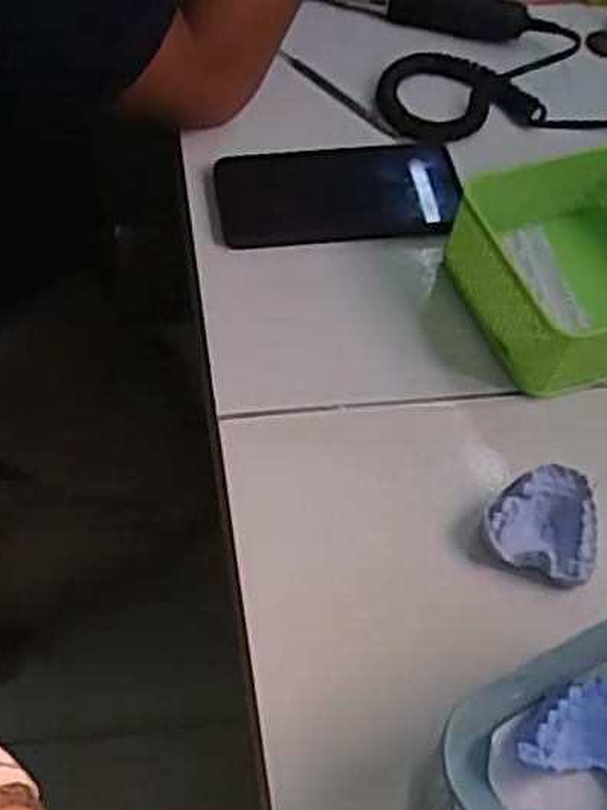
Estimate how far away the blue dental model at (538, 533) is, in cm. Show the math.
Endpoints: (551, 462), (552, 584)
True span ~ 6.5 cm
Span in pixels = sqrt((552 - 551)**2 + (584 - 462)**2) = 122 px
Focal length ~ 950 px
Depth = focal length * true span / span in pixels = 950 * 6.5 / 122 = 50.6 cm
